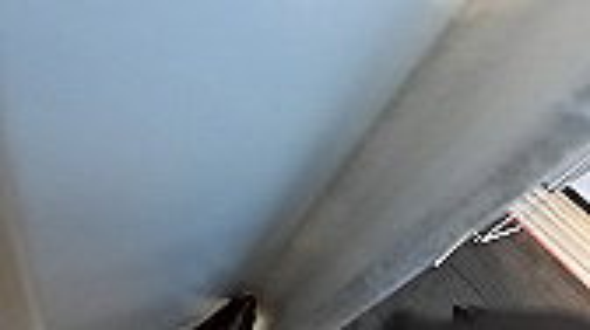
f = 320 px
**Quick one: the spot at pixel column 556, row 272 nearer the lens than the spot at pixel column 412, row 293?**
No.

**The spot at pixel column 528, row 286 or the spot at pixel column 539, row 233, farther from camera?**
The spot at pixel column 539, row 233.

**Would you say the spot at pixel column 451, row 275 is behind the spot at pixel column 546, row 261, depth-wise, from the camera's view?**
No.

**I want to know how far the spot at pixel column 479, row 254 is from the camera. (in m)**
1.80 m.

